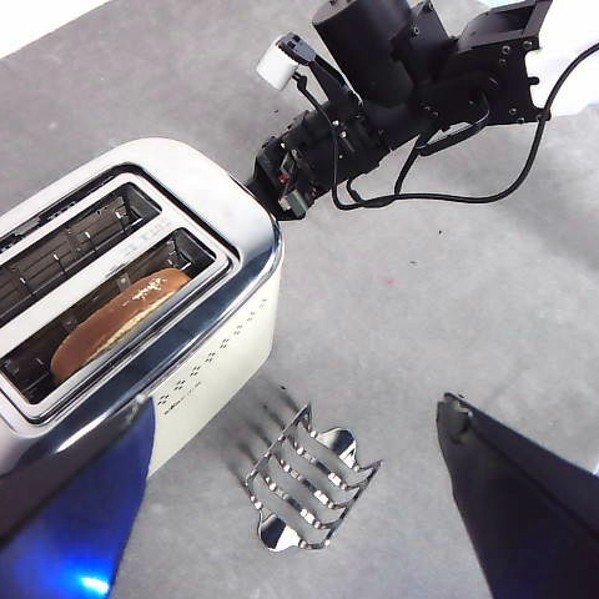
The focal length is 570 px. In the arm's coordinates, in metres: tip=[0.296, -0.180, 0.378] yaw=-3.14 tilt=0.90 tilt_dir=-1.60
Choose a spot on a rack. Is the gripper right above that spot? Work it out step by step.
Rack: at (306, 481)
Spot straight below the gripper: (280, 577)
Offset right in the picture ≈ 0.021 m
Offset up in the picture ≈ 0.073 m
Picture right, in the arm's axes = (cos(yaw), sin(yaw)) = (cos(-3.14), sin(-3.14)) = (-1.000, -0.002)
Picture up, in the arm's axes = (-sin(yaw), cos(yaw)) = (0.002, -1.000)
Move = offset right · picture right + offset up · picture up = 0.021 · (-1.000, -0.002) + 0.073 · (0.002, -1.000) = (-0.021, -0.073) m
Goal = tip + move = (0.296, -0.180) + (-0.021, -0.073) = (0.275, -0.253) m
Distance to move = √((-0.021)² + (-0.073)²) = 0.076 m
Lined up (within 0.02 m)? 0.076 ≥ 0.02, so no
